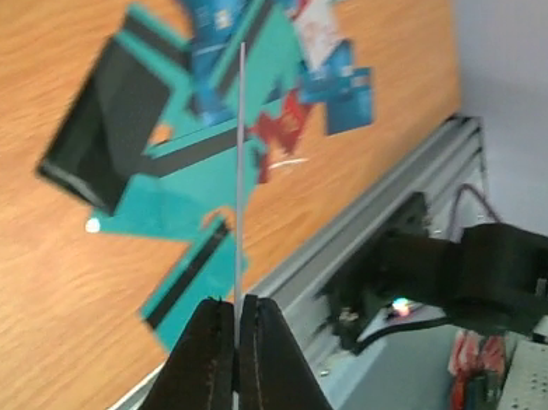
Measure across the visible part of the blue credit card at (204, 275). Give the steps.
Real span ≈ 8.0 cm
Opposite edges: (157, 334), (233, 239)
Span in pixels = √((233 - 157)² + (334 - 239)²) = 122 px
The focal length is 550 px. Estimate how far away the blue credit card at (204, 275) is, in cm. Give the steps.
Distance = focal length · real span / span in pixels = 550 · 8.0 / 122 = 36.1 cm
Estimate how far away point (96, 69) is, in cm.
28.7
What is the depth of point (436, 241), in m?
0.50
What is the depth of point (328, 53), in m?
0.45
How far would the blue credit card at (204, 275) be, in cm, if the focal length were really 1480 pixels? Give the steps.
Distance = focal length · real span / span in pixels = 1480 · 8.0 / 122 = 97.0 cm
